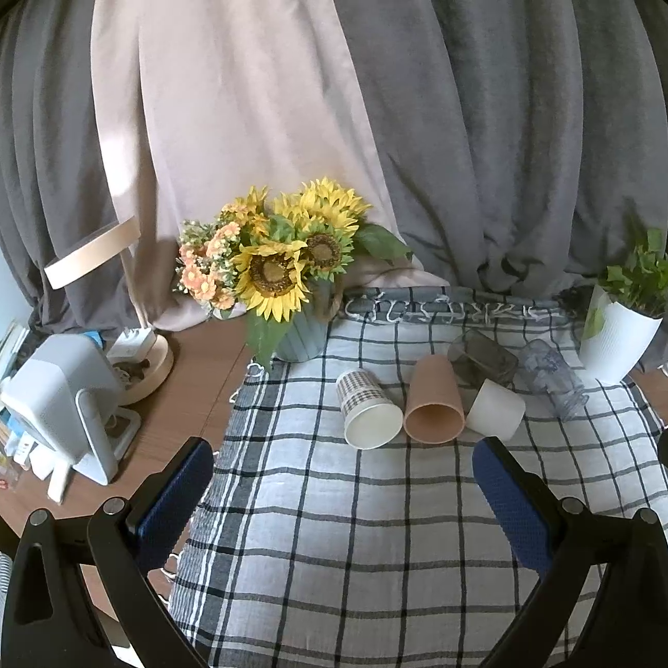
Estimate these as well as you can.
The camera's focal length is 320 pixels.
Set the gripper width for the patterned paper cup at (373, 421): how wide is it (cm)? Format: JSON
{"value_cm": 6.0}
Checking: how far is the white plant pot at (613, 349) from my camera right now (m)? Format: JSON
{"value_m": 0.370}
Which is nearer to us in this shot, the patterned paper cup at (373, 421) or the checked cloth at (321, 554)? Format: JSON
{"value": "checked cloth"}
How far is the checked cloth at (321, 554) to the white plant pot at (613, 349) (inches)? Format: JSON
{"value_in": 20.2}
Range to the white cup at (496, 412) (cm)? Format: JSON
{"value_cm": 34.5}
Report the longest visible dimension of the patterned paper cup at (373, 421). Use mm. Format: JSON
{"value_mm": 103}
